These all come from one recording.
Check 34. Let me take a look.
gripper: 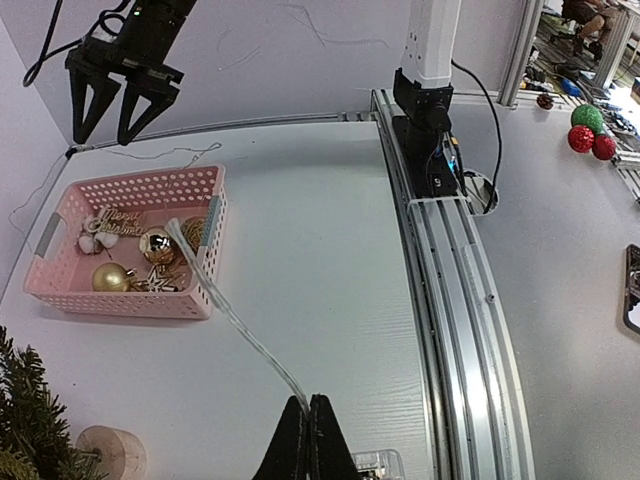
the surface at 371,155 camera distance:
57.3 cm.
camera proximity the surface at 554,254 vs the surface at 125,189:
The surface at 554,254.
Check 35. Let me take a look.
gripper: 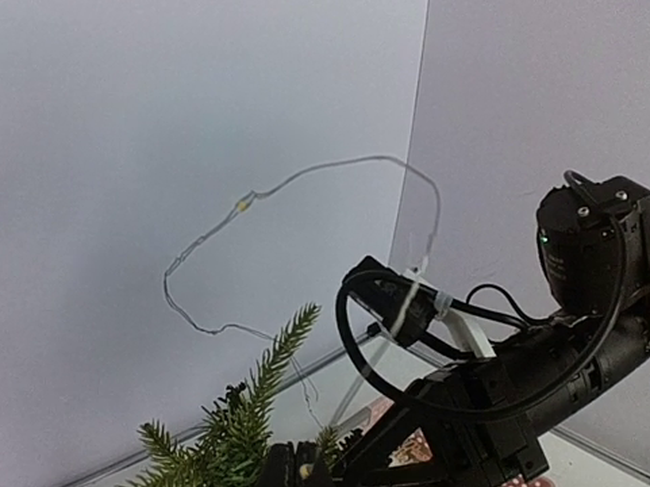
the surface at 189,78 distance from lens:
46.9 cm.
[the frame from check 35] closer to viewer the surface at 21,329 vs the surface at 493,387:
The surface at 493,387.
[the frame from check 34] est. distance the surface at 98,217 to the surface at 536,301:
68.8 cm.
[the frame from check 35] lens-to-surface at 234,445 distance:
20.0 cm.
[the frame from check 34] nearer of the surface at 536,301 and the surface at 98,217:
The surface at 536,301.
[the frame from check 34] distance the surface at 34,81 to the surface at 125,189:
42.4 cm.
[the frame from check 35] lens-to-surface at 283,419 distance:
70.9 cm.
